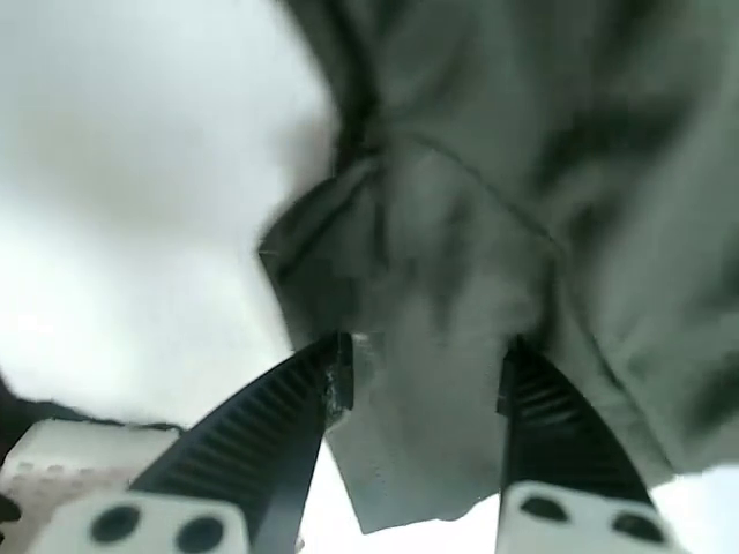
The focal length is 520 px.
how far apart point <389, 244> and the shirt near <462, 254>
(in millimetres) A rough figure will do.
19 millimeters.
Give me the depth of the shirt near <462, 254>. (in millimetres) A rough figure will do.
136 millimeters.
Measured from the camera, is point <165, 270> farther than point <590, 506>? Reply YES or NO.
YES.
